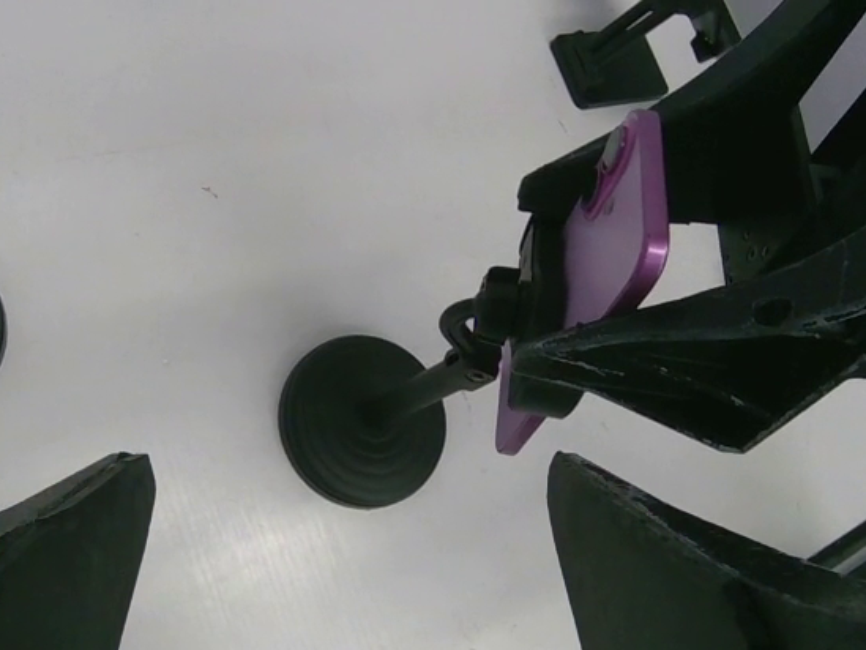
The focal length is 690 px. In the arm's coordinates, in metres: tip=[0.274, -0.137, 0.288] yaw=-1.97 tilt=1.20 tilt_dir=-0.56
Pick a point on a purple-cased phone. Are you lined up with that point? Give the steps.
Purple-cased phone: pixel (617, 229)
Going straight down, the gripper lands at: (172, 543)
Gap right in the picture ≈ 0.096 m
Gap up in the picture ≈ 0.085 m
Picture right, in the arm's axes = (cos(yaw), sin(yaw)) = (cos(-1.97), sin(-1.97)) = (-0.389, -0.921)
Picture up, in the arm's axes = (-sin(yaw), cos(yaw)) = (0.921, -0.389)
Move = gap right · picture right + gap up · picture up = 0.096 · (-0.389, -0.921) + 0.085 · (0.921, -0.389) = (0.041, -0.121) m
Goal = tip + move = (0.274, -0.137) + (0.041, -0.121) = (0.315, -0.258) m
Distance to move = √(0.041² + (-0.121)²) = 0.128 m
Lined up (within 0.02 m)? 0.128 ≥ 0.02, so no
